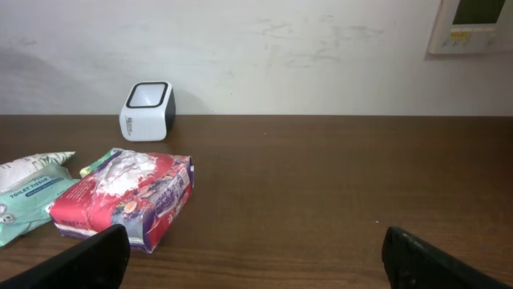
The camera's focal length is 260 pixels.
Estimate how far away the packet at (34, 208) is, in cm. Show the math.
True size ≈ 6.1 cm
Opposite edges: (19, 182), (44, 223)
Apparent size = sqrt((44 - 19)^2 + (223 - 182)^2) = 48 px
Distance = focal length * true size / apparent size = 260 * 6.1 / 48 = 33.0 cm
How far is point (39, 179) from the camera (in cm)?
33.8
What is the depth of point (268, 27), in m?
0.539
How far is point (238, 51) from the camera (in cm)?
56.6
